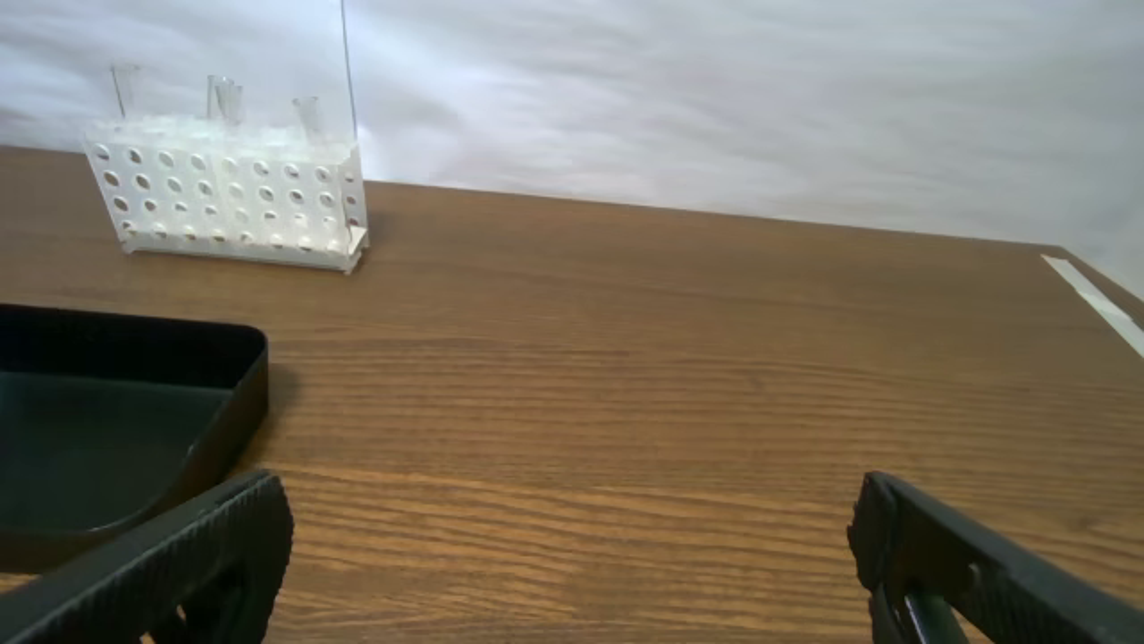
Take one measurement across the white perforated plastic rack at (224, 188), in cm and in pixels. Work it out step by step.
Real size ≈ 18.6 cm
Opposite edges: (88, 156), (360, 182)
Size in pixels = √((360 - 88)² + (182 - 156)²) = 273 px
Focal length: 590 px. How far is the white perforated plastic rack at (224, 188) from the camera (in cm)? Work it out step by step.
Depth = focal length × real size / size in pixels = 590 × 18.6 / 273 = 40.2 cm
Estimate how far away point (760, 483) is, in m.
0.326
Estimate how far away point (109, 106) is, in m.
0.571
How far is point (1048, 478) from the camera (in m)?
0.353
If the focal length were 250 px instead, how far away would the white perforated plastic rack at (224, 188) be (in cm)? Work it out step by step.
Depth = focal length × real size / size in pixels = 250 × 18.6 / 273 = 17.0 cm
